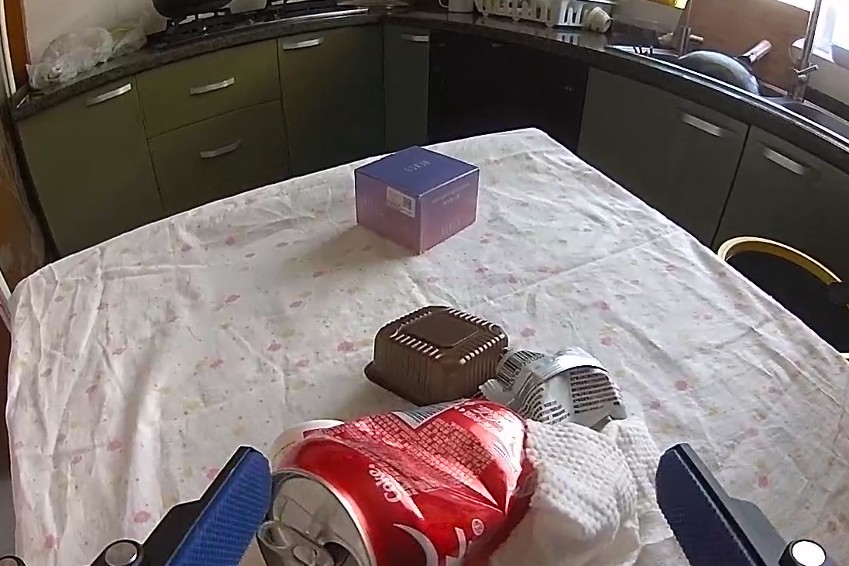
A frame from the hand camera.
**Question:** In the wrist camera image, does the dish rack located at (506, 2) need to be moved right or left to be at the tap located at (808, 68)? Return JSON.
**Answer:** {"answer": "right"}

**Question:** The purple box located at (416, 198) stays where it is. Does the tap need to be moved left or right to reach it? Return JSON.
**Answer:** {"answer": "left"}

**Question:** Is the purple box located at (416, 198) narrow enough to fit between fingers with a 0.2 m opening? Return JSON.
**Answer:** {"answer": true}

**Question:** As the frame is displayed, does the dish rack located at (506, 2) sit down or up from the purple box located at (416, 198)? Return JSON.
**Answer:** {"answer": "up"}

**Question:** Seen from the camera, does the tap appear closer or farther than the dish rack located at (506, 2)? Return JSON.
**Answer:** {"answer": "closer"}

